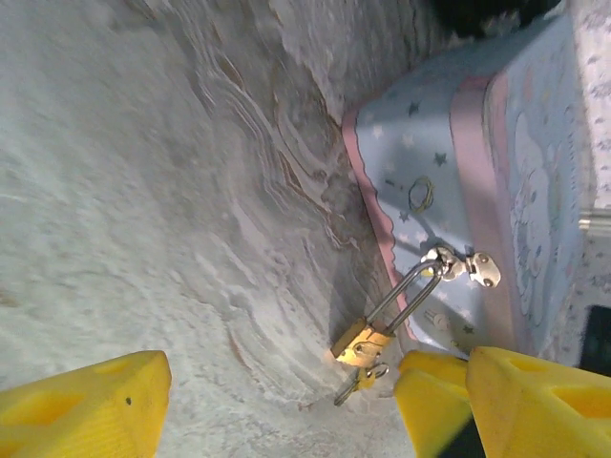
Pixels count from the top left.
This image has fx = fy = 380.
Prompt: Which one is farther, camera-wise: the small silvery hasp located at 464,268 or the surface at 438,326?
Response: the surface at 438,326

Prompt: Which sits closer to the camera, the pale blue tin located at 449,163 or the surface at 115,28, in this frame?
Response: the surface at 115,28

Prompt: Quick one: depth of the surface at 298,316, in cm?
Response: 18.6 cm

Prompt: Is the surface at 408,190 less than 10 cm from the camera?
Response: no

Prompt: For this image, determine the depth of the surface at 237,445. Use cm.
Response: 16.7 cm

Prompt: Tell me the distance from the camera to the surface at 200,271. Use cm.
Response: 14.7 cm

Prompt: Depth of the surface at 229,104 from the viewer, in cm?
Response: 14.8 cm

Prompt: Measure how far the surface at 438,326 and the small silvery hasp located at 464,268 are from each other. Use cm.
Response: 5.9 cm

